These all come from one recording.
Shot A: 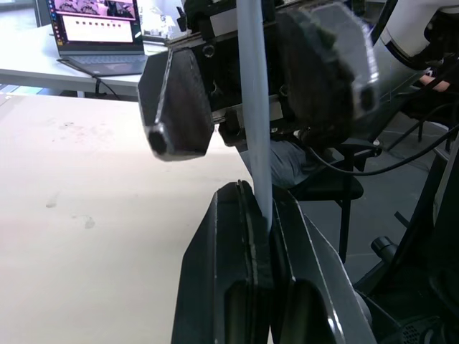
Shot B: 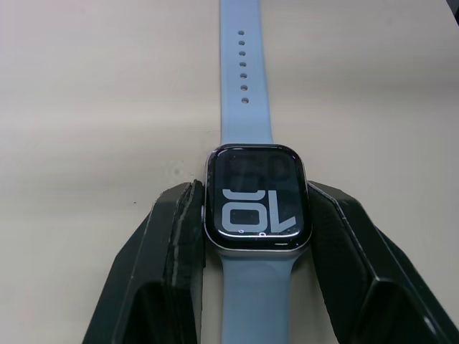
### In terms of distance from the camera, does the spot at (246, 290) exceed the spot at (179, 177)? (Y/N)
N

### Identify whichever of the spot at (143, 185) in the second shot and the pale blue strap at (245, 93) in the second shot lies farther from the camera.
pale blue strap at (245, 93) in the second shot

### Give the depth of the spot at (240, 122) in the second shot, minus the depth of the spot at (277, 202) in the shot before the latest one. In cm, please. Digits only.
4.8

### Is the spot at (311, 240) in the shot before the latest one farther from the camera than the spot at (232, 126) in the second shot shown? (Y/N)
N

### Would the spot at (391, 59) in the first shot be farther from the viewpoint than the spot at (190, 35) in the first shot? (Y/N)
Y

